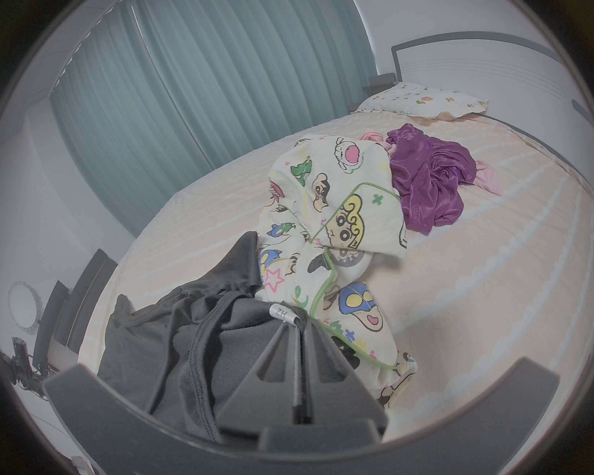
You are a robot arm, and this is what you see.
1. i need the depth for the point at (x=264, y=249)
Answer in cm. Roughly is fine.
17
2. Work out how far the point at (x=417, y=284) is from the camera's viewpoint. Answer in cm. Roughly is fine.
14
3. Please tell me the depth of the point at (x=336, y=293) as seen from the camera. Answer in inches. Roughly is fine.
4
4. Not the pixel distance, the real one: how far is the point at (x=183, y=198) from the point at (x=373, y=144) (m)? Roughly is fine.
1.02
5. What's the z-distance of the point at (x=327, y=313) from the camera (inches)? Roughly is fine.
4
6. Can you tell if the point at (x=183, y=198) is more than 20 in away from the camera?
yes
